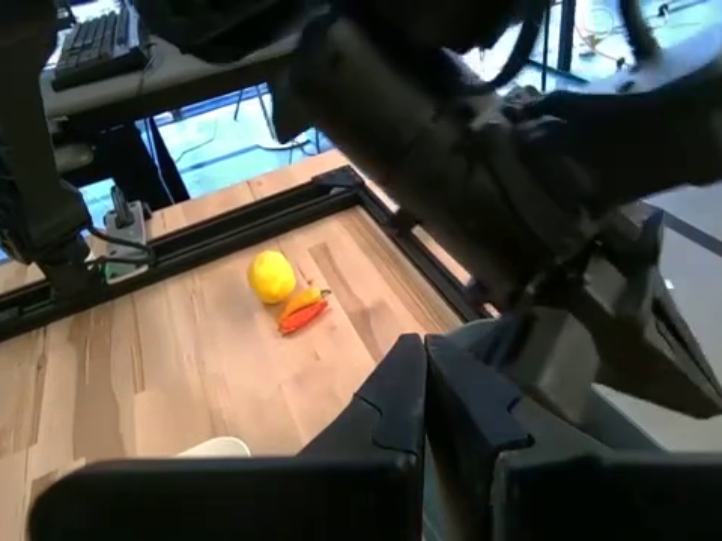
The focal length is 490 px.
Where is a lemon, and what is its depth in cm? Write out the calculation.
Pixel: (273, 280)
Endpoints: (256, 258), (287, 296)
Size in the image = sqrt((287 - 256)^2 + (296 - 258)^2) = 49 px
Real size: about 5.5 cm
Depth = focal length * real size / size in the image = 490 * 5.5 / 49 = 55.0 cm
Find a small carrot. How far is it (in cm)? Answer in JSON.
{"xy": [303, 316], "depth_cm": 51.4}
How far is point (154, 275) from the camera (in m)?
0.603
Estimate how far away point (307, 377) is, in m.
0.459
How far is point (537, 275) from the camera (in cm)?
16.9
